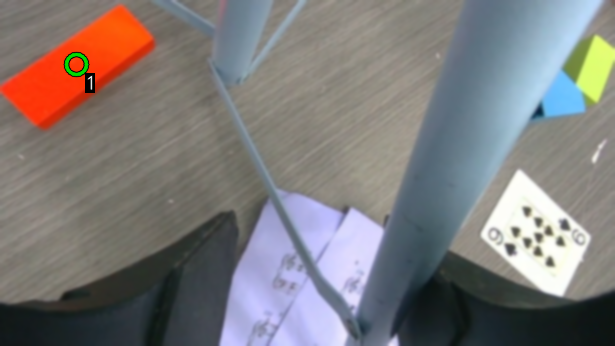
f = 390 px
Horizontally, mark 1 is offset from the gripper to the left.
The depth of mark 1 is 204 mm.
